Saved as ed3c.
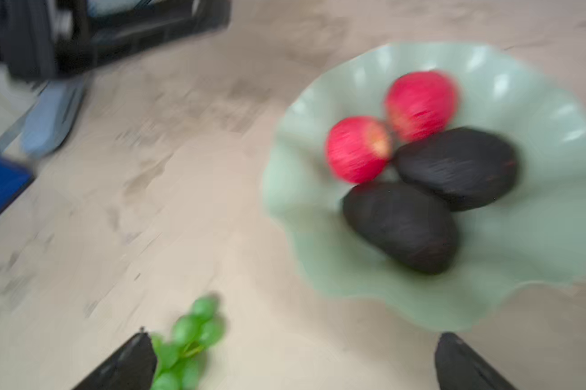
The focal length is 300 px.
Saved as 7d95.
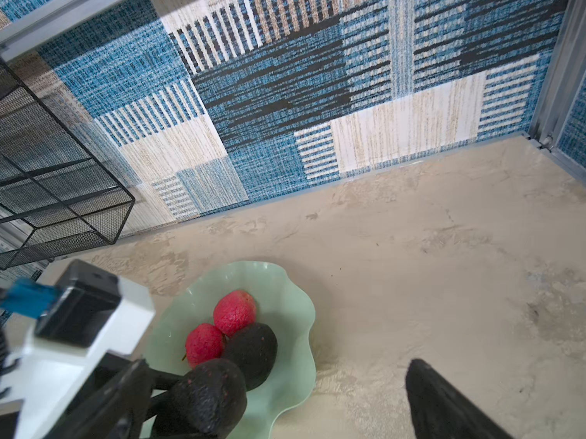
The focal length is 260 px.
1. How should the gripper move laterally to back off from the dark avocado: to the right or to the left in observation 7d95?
right
